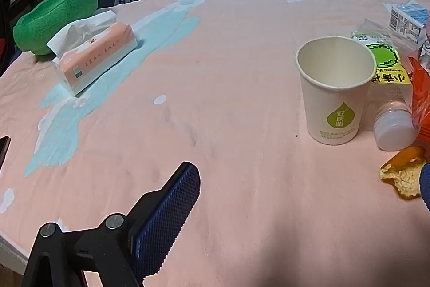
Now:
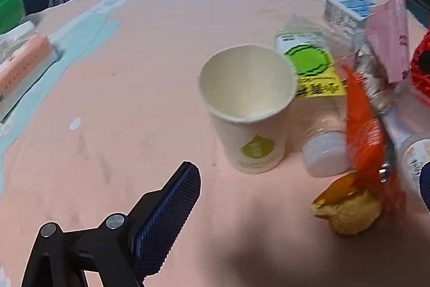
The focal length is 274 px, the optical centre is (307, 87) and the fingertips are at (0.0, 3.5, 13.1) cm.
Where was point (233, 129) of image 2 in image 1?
[324, 97]
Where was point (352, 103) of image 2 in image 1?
[417, 86]
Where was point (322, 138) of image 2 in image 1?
[391, 115]
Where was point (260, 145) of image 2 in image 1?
[344, 113]
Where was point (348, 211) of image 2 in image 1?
[409, 179]
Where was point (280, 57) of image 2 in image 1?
[362, 45]
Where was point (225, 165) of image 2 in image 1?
[306, 136]
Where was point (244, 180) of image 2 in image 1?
[322, 149]
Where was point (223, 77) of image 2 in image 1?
[314, 57]
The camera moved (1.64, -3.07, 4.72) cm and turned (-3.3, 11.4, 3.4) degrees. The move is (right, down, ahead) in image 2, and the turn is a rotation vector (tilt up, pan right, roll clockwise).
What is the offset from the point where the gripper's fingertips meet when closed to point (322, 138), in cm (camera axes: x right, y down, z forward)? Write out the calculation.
Match in image 1: (391, 115)
Lens distortion: small
Without the rotation = (391, 115) rotated by (3.3, -11.4, -3.4) degrees = (335, 95)
Shift in y = 95 - 138 = -43 px
Pixels from centre = 95 - 87 = 8 px
Depth = (focal length * move down - pixels from centre * move ahead) / shift = (274 * (-3.07) - 8 * 4.72) / (-43) = (-841.18 - 37.76) / (-43) = -878.94 / (-43) = 20.4 cm
Right of the camera = (x - centre x) * depth / focal length = (322 - 307) * 20.4 / 274 = 1.1 cm
Down from the camera = (y - centre y) * depth / focal length = (138 - 87) * 20.4 / 274 = 3.8 cm
From the fingertips = (right, down, depth) - fingertips = (1.1, 3.8, 20.4) - (0.0, 3.5, 13.1) = (1.1, 0.3, 7.3) cm
Between the fingers? no
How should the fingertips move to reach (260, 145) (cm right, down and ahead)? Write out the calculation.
Match in image 1: (344, 113)
Lens distortion: small
Without the rotation = (344, 113) rotated by (3.3, -11.4, -3.4) degrees = (290, 96)
Shift in y = 96 - 145 = -49 px
Pixels from centre = 96 - 87 = 9 px
Depth = (focal length * move down - pixels from centre * move ahead) / shift = (274 * (-3.07) - 9 * 4.72) / (-49) = (-841.18 - 42.48) / (-49) = -883.66 / (-49) = 18.0 cm
Right of the camera = (x - centre x) * depth / focal length = (260 - 307) * 18.0 / 274 = -3.1 cm
Down from the camera = (y - centre y) * depth / focal length = (145 - 87) * 18.0 / 274 = 3.8 cm
From the fingertips = (right, down, depth) - fingertips = (-3.1, 3.8, 18.0) - (0.0, 3.5, 13.1) = (-3.1, 0.3, 4.9) cm
Between the fingers? no
